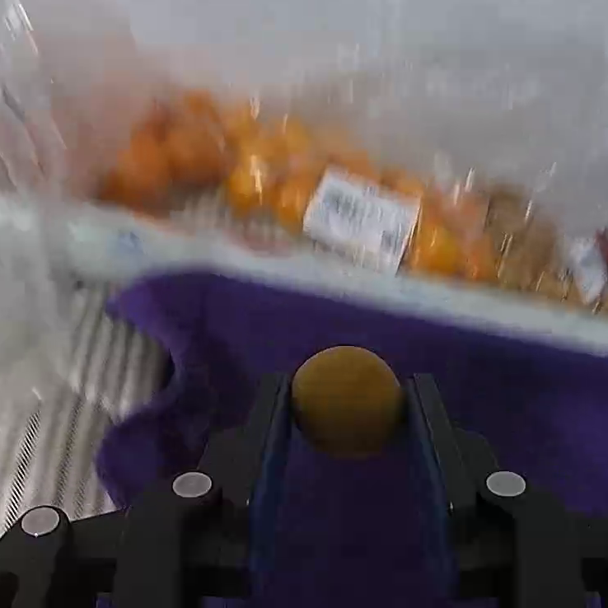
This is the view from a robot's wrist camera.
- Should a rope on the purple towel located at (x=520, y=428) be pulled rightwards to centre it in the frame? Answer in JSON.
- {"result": "no"}
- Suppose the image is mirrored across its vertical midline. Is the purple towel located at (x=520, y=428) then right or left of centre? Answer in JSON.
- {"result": "left"}
